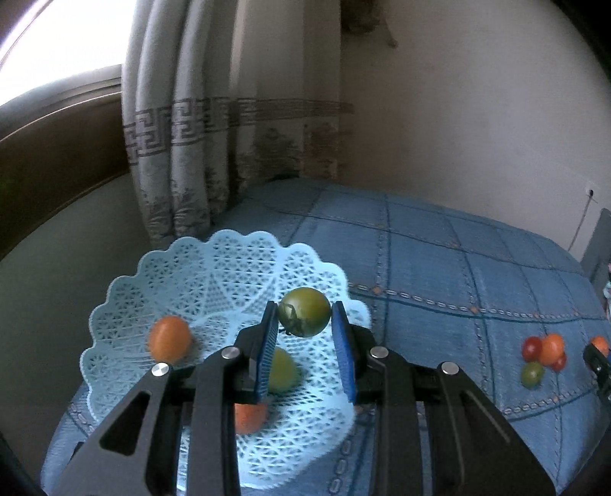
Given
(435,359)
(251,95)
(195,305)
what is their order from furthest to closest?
(251,95) → (195,305) → (435,359)

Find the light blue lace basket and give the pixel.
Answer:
(214, 275)

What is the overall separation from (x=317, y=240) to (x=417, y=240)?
0.152 m

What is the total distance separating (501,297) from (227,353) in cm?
33.2

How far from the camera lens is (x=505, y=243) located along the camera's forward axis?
333 millimetres

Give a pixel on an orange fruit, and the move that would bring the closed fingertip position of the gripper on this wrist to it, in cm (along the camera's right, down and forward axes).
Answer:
[170,338], offset (-10.3, 3.4, 2.2)

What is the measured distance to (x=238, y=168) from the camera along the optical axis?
381 mm

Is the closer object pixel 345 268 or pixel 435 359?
pixel 435 359

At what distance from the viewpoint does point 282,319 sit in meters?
0.113

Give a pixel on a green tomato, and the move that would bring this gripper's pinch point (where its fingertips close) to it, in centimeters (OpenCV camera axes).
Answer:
(304,311), offset (0.1, -0.5, -1.9)

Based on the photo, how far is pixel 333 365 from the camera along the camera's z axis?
5.91 inches

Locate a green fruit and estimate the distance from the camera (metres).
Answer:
(283, 371), 0.144 metres

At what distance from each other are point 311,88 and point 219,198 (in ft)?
1.410

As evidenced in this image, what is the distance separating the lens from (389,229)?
0.341 metres

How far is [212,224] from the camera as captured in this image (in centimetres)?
30.9

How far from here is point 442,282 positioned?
25.4 centimetres

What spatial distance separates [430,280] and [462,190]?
3.195 feet

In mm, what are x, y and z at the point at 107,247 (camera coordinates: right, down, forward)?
(-256, -4, 229)

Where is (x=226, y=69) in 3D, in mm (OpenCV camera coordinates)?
(-103, -245, 234)

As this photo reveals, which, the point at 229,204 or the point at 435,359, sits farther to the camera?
the point at 229,204

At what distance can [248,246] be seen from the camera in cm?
22.5
